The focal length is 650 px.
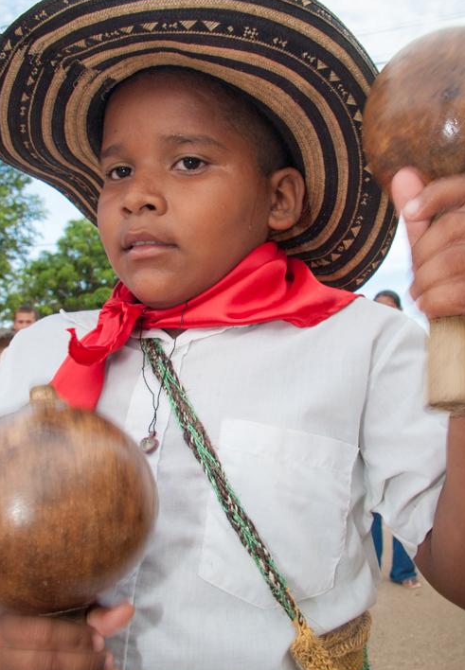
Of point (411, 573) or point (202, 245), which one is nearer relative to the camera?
point (202, 245)

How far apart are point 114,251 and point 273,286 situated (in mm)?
380

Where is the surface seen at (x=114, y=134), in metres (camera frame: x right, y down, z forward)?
(-0.28, -0.48, 1.53)

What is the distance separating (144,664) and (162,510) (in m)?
0.29

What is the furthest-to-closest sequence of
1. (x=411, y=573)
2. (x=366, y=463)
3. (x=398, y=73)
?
(x=411, y=573)
(x=366, y=463)
(x=398, y=73)

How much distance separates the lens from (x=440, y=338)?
863 mm

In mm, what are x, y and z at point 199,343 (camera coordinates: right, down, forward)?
(-76, 20, 1493)

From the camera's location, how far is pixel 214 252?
1456 mm

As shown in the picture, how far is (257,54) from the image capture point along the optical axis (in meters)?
1.51

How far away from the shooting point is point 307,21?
4.63 feet

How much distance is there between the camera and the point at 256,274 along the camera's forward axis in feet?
4.87

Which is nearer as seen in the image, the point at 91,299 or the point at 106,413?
the point at 106,413

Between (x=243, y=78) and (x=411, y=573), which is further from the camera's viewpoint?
(x=411, y=573)

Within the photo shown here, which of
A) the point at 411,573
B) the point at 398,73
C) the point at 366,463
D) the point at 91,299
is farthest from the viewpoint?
the point at 91,299

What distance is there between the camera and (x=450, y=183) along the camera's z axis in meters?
0.88

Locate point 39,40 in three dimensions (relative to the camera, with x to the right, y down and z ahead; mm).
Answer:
(-464, -708, 1534)

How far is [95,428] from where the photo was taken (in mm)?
904

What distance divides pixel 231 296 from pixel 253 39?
0.59 metres

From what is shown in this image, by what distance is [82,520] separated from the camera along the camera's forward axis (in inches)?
33.7

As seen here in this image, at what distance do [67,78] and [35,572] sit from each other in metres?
1.30

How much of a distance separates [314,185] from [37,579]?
4.18 ft

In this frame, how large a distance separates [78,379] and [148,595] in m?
0.47

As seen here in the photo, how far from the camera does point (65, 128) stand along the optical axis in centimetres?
184
